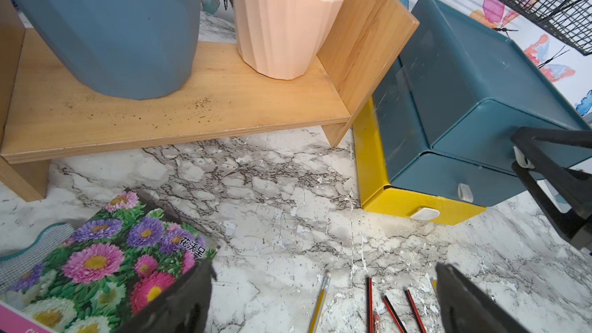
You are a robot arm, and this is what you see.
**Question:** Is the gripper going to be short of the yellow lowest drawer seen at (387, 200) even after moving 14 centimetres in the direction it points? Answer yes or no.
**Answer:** yes

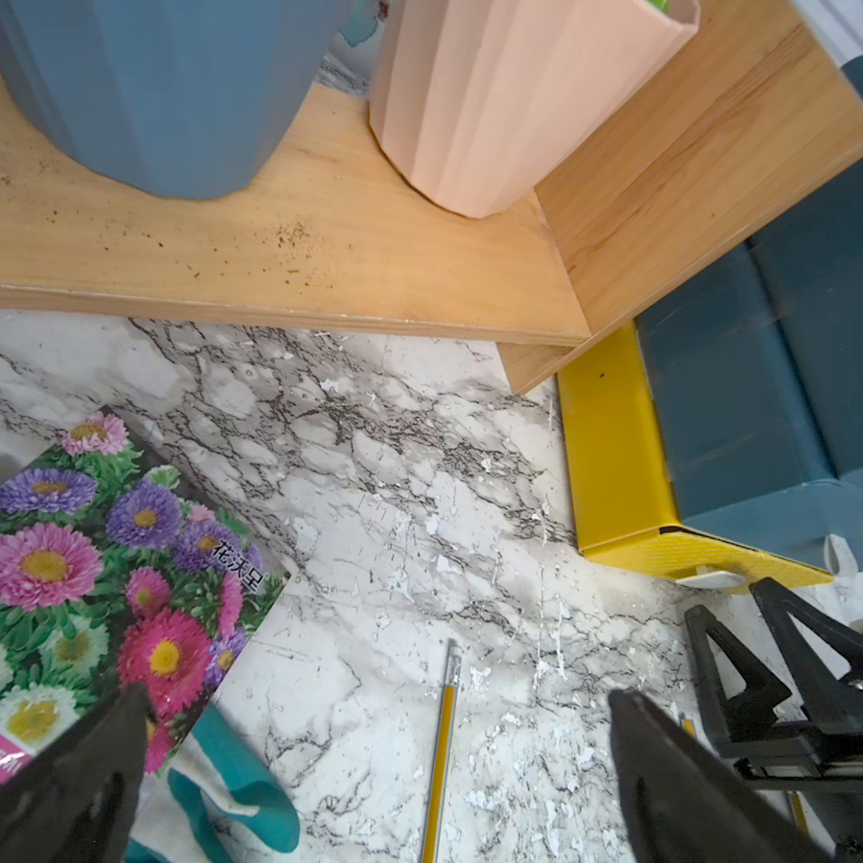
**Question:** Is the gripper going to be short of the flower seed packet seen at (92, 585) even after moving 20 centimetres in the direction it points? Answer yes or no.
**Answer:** no

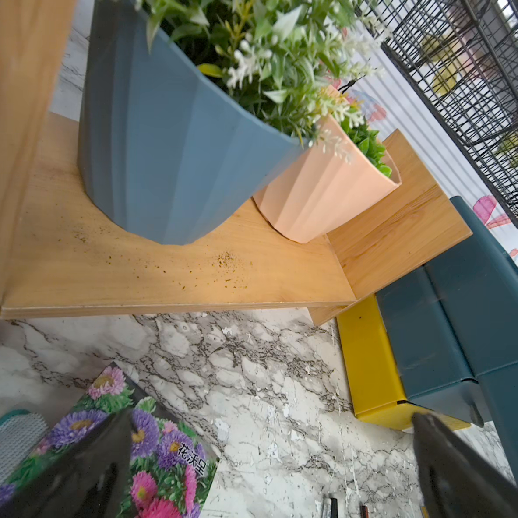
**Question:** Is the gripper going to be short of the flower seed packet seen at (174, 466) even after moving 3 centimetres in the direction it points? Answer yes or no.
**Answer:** yes

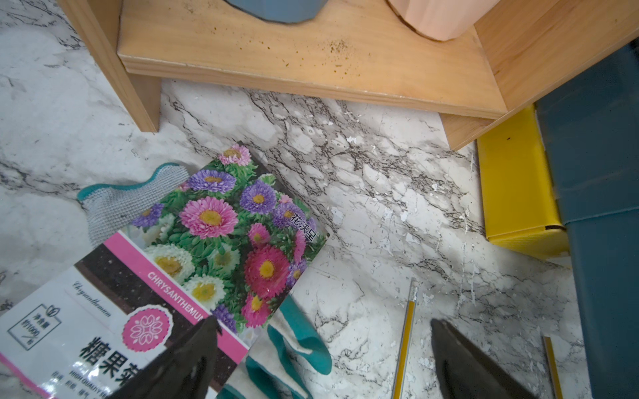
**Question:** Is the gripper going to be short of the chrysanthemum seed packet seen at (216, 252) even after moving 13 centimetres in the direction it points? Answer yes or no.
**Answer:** no

